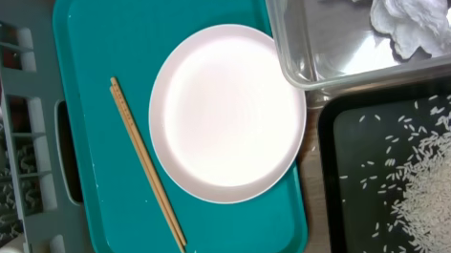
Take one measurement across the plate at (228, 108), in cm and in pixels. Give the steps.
True size ≈ 18.9 cm
Edges: (181, 42), (268, 188)
Apparent size = √((268 - 181)² + (188 - 42)²) = 170 px
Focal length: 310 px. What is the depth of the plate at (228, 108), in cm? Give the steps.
Depth = focal length × true size / apparent size = 310 × 18.9 / 170 = 34.5 cm
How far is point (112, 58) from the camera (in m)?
0.420
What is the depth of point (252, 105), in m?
0.333
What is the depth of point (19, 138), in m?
0.390
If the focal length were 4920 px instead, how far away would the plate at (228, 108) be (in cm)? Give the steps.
Depth = focal length × true size / apparent size = 4920 × 18.9 / 170 = 547.0 cm
